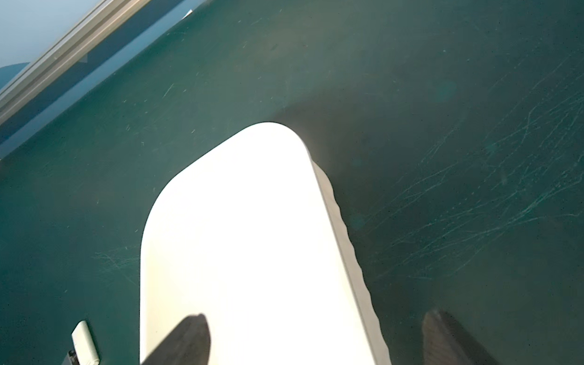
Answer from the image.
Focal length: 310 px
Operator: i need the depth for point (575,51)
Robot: 20.4 centimeters.
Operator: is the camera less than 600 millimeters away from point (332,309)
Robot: Yes.
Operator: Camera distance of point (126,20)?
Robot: 51.5 centimeters.
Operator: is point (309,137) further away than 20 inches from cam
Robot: No.
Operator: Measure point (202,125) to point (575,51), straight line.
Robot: 36.4 centimeters.
